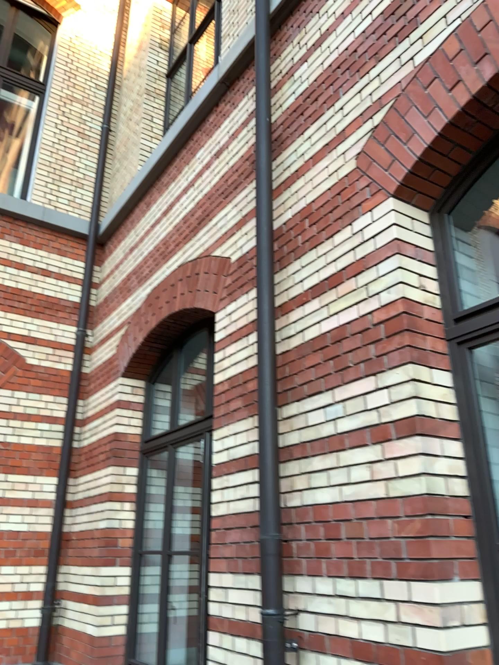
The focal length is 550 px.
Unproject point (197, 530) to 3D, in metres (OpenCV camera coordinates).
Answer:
(-0.34, 1.35, 3.67)

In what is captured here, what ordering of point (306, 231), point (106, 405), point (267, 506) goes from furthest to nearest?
1. point (106, 405)
2. point (306, 231)
3. point (267, 506)

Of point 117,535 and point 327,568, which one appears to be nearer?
point 327,568

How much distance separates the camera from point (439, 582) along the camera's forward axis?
76.1 inches

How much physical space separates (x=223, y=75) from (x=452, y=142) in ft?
8.07

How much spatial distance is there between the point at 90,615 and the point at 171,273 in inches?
107

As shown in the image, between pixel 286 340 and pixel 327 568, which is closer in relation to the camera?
pixel 327 568

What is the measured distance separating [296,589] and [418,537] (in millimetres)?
664

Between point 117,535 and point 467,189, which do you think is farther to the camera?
point 117,535

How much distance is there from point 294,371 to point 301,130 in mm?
1436

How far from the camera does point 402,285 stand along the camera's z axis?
2.37 metres

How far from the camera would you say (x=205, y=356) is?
13.2ft

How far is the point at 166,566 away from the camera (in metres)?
4.48

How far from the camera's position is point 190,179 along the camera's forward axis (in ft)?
14.7

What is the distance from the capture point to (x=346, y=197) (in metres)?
2.72

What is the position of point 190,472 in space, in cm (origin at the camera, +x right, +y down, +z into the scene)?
(-43, 107, 402)

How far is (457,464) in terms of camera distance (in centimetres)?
209

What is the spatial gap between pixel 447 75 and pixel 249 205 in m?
1.46

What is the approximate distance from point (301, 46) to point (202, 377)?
7.42 feet

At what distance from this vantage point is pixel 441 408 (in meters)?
2.17

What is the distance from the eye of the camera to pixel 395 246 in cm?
245

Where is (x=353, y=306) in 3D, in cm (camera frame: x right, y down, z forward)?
(47, -9, 250)

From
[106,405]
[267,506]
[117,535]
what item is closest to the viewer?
[267,506]
